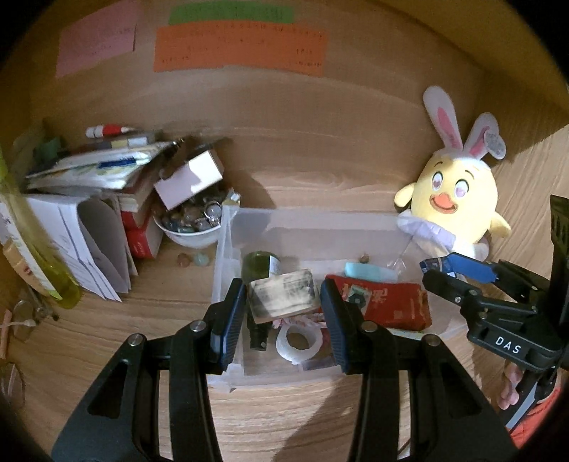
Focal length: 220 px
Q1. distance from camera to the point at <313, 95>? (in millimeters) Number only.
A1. 239

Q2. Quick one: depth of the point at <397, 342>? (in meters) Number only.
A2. 0.067

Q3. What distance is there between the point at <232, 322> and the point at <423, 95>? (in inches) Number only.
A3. 15.0

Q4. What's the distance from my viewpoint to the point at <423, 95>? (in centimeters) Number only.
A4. 24.2

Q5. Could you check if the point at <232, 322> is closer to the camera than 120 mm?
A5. Yes

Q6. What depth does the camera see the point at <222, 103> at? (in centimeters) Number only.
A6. 22.8

